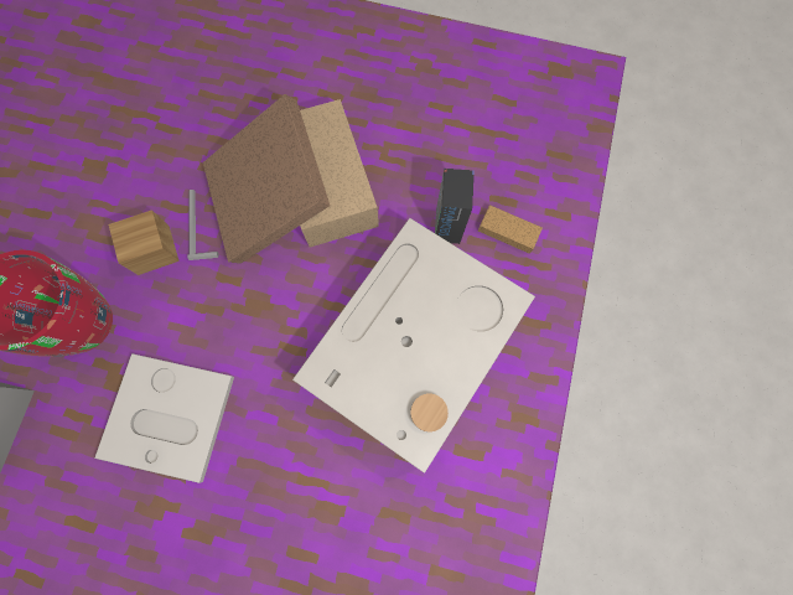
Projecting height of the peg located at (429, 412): 0.9 cm
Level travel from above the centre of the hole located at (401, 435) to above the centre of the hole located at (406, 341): 8.2 cm
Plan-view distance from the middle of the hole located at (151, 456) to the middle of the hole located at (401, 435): 24.0 cm
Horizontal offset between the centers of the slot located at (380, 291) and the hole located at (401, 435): 13.0 cm
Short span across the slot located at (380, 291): 2.2 cm
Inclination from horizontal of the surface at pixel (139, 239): 0°
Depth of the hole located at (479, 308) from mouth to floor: 0.4 cm
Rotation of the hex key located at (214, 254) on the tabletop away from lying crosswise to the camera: 84°
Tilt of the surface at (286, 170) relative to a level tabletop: 34°
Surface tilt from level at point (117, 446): 0°
